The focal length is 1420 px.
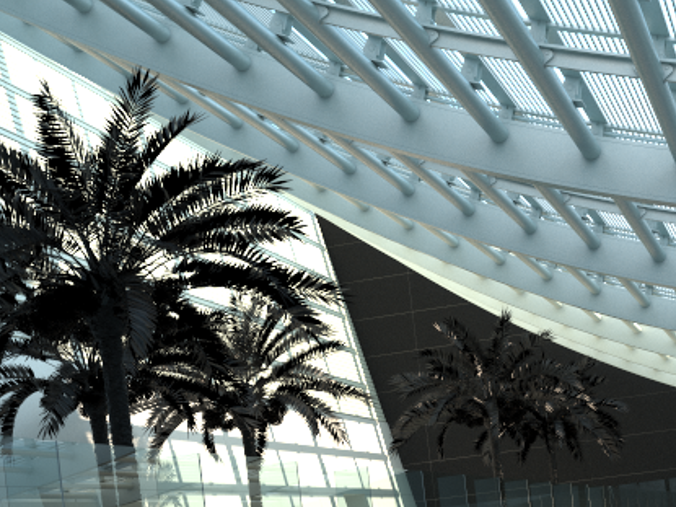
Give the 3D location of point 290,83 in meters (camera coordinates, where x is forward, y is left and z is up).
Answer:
(15.43, 0.45, 1.69)

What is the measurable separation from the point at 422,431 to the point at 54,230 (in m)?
31.6

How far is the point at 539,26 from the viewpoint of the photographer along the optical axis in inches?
454

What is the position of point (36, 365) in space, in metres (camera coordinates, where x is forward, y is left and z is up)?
(26.69, 5.39, -2.09)

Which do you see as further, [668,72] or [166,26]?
[166,26]

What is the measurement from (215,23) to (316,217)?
3282 cm

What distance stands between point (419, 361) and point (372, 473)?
86.0 ft

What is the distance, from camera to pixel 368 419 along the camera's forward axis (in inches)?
1766

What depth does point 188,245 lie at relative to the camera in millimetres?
14437

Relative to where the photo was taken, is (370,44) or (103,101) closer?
(370,44)

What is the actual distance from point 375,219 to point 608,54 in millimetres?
16687

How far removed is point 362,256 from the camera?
157 ft

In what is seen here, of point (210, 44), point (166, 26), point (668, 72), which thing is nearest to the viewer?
point (668, 72)

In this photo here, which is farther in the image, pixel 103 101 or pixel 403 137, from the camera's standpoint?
pixel 103 101

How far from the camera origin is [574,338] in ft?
126

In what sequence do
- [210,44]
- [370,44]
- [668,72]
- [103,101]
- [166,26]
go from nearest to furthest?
[668,72] < [370,44] < [210,44] < [166,26] < [103,101]

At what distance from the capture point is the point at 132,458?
1371 centimetres

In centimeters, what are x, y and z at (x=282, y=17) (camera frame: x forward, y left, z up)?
(1394, 47, 212)

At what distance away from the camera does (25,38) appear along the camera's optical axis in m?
23.7

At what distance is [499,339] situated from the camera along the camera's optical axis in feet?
108

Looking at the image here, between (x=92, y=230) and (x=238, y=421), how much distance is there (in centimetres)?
1277

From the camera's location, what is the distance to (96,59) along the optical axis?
76.4ft

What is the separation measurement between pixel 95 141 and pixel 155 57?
18084mm
